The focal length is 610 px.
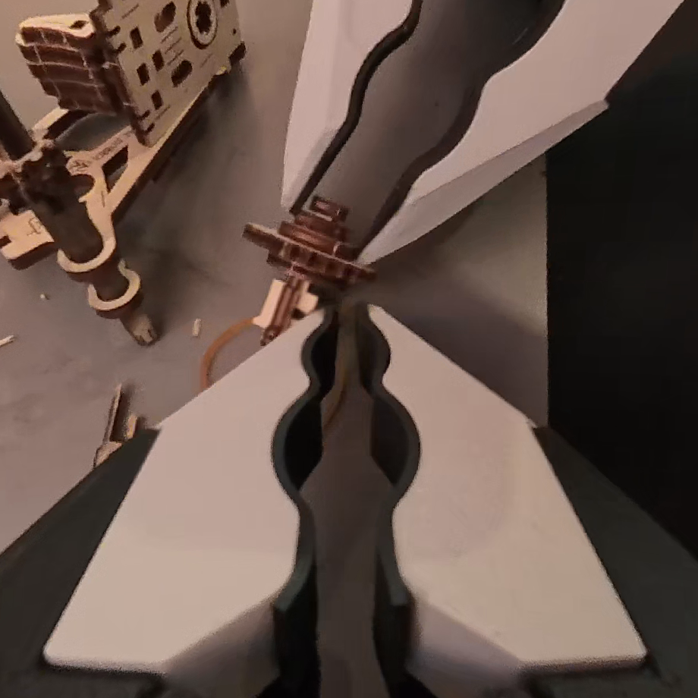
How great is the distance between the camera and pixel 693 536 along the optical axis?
166 millimetres

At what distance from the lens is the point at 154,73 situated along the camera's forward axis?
0.481 ft

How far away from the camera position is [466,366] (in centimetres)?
17.1

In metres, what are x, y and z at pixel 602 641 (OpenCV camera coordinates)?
(0.027, 0.031, 0.064)

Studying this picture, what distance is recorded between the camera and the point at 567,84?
12.8 centimetres

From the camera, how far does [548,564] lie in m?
0.072

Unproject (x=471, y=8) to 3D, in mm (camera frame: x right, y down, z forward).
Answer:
(40, -110, 205)

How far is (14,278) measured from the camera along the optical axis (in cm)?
16.0

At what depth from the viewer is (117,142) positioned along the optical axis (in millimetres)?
155

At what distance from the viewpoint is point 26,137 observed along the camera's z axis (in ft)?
0.372

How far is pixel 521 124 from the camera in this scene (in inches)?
5.17
